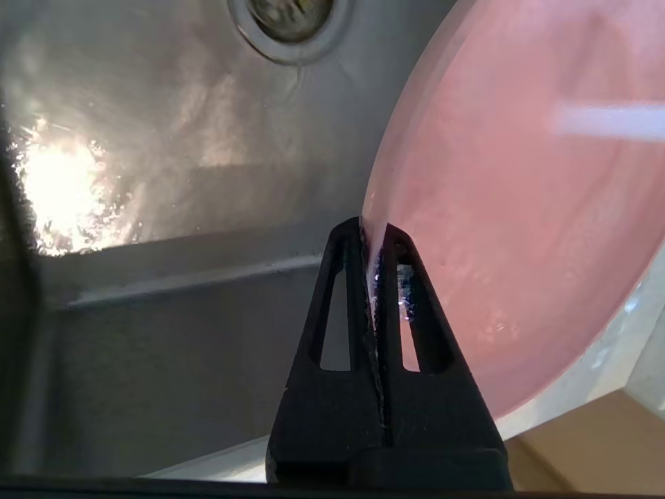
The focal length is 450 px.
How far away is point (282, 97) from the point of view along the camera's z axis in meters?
0.420

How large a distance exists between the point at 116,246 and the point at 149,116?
119mm

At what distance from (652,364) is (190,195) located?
0.492m

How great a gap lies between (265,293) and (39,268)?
198 millimetres

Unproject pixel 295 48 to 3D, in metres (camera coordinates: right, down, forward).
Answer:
(-0.033, -0.182, 0.407)

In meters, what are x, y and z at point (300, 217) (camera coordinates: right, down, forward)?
(-0.034, -0.034, 0.484)

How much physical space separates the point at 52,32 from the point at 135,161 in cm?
10.6

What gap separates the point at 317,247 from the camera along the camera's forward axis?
0.505 meters

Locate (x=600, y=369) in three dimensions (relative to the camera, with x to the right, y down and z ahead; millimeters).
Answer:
(275, 123, 468)

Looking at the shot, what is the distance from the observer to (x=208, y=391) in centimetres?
33.3

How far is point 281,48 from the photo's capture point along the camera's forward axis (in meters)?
0.401

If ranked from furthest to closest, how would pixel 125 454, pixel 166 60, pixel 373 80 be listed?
1. pixel 373 80
2. pixel 166 60
3. pixel 125 454

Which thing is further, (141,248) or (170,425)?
(141,248)

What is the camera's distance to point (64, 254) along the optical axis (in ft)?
1.247

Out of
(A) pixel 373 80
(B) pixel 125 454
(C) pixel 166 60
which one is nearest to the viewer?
(B) pixel 125 454

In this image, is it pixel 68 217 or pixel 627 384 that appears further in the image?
pixel 627 384

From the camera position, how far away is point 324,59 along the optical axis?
42.5 cm

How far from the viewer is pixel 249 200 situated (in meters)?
0.448

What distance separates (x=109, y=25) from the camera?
330 millimetres

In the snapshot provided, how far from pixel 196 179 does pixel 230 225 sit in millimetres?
58

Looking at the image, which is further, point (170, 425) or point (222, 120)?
point (222, 120)

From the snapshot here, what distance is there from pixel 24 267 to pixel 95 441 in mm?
167

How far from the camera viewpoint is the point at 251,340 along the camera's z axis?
0.388m
